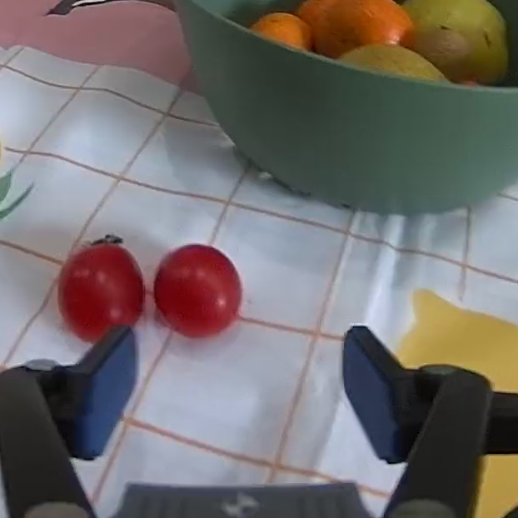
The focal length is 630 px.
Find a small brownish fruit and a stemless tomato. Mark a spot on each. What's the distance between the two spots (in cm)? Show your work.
Small brownish fruit: at (447, 43), depth ~ 25.0 cm
Stemless tomato: at (197, 289), depth ~ 19.9 cm
Gap in the image plane ~ 13.8 cm
Depth gap = 25.0 - 19.9 = 5.1 cm
Total distance = sqrt(gap in the image plane**2 + depth gap**2) = sqrt(13.8**2 + 5.1**2) = 14.7 cm
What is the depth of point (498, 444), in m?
0.086
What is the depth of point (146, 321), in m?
0.213
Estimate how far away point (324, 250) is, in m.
0.235
